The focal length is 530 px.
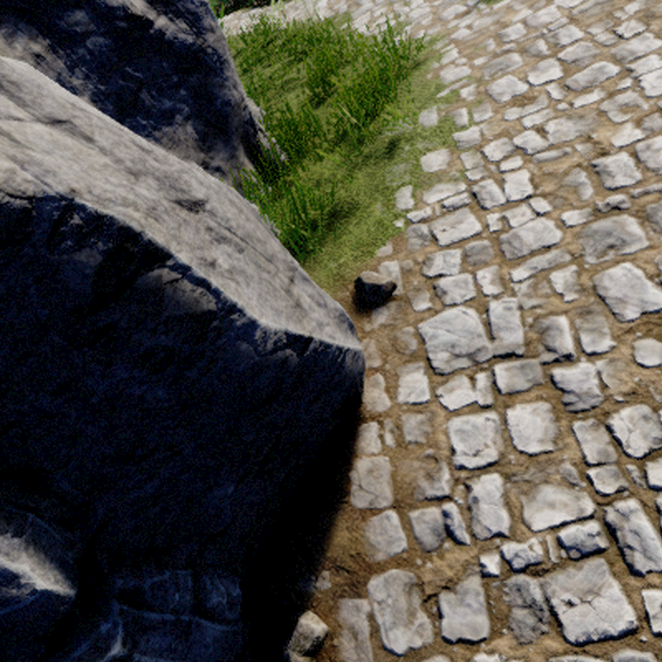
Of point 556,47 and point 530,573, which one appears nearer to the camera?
point 530,573

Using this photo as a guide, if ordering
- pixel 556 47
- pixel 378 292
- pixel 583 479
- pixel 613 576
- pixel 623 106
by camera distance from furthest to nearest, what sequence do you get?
pixel 556 47, pixel 623 106, pixel 378 292, pixel 583 479, pixel 613 576

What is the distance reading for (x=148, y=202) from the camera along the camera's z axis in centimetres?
201

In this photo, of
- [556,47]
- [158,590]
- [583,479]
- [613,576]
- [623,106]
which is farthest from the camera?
[556,47]

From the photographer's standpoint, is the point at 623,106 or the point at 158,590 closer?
the point at 158,590

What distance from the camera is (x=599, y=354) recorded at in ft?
10.7

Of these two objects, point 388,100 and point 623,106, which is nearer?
point 623,106

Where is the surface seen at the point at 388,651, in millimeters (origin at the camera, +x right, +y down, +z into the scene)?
(311, 1762, 2710)

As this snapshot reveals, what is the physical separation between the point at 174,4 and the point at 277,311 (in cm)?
381

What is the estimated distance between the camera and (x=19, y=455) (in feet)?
5.81

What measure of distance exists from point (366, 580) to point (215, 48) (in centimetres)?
468

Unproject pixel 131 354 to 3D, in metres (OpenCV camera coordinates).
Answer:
(-0.74, 0.10, 1.94)

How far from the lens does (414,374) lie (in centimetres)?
361

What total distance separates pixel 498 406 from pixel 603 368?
2.07ft

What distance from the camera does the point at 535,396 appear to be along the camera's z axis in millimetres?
3243

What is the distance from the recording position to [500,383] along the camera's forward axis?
337cm

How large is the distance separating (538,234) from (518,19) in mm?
3515

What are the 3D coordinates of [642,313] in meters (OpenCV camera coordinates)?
(1.89, -0.08, 3.33)

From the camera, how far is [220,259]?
228 cm

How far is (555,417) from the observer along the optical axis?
3122 mm

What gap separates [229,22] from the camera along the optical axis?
15.1m

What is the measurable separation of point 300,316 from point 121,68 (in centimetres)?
321

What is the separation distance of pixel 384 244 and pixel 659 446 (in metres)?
2.49
